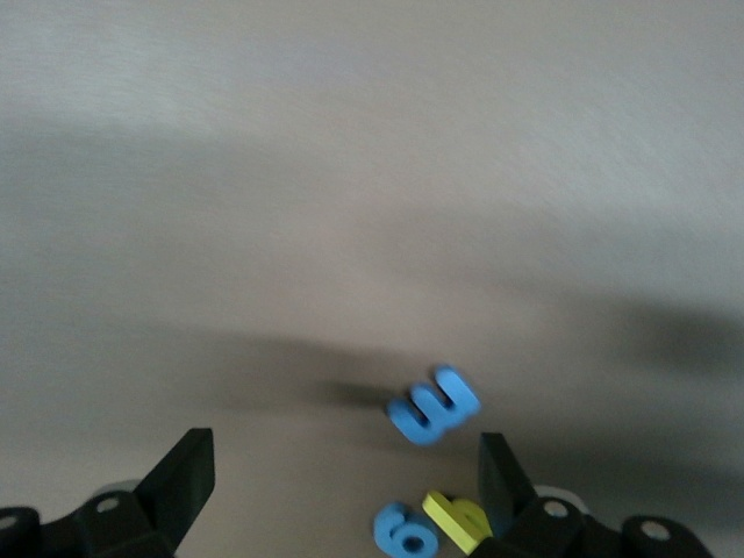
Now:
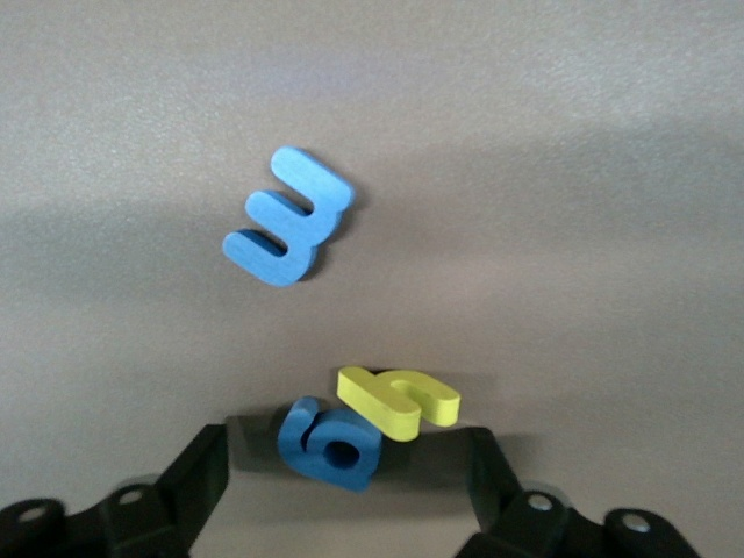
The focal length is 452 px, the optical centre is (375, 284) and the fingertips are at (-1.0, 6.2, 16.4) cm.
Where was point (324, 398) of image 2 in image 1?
[412, 505]
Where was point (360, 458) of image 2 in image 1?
[423, 548]
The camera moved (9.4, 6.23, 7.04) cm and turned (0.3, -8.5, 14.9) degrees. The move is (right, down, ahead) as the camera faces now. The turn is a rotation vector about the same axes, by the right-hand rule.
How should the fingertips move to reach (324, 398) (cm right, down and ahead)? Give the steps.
In image 1: (412, 505)
Lens distortion: small
Without the rotation = (412, 505) rotated by (-0.3, 8.5, -14.9) degrees = (539, 489)
Disparity in x = 539 − 324 = 215 px
Pixels from centre = 539 − 375 = 164 px
Depth = (focal length × move right − pixels from centre × move ahead) / disparity = (452 × 9.4 − 164 × 7.04) / 215 = (4248.8 − 1154.56) / 215 = 3094.24 / 215 = 14.4 cm
Right of the camera = (x − centre x) × depth / focal length = (324 − 375) × 14.4 / 452 = -1.6 cm
Down from the camera = (y − centre y) × depth / focal length = (398 − 284) × 14.4 / 452 = 3.6 cm
Offset = (right, down, depth) − fingertips = (-1.6, 3.6, 14.4) − (-1.0, 6.2, 16.4) = (-0.6, -2.6, -2.0) cm
Would closing now pinch that exact spot? no
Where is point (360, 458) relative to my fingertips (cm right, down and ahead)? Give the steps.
In image 1: (423, 548)
Lens distortion: small
Without the rotation = (423, 548) rotated by (-0.3, 8.5, -14.9) degrees = (562, 531)
Disparity in x = 562 − 360 = 202 px
Pixels from centre = 562 − 375 = 187 px
Depth = (focal length × move right − pixels from centre × move ahead) / disparity = (452 × 9.4 − 187 × 7.04) / 202 = (4248.8 − 1316.48) / 202 = 2932.32 / 202 = 14.5 cm
Right of the camera = (x − centre x) × depth / focal length = (360 − 375) × 14.5 / 452 = -0.5 cm
Down from the camera = (y − centre y) × depth / focal length = (458 − 284) × 14.5 / 452 = 5.6 cm
Offset = (right, down, depth) − fingertips = (-0.5, 5.6, 14.5) − (-1.0, 6.2, 16.4) = (0.5, -0.6, -1.9) cm
Would closing now pinch that exact spot? yes
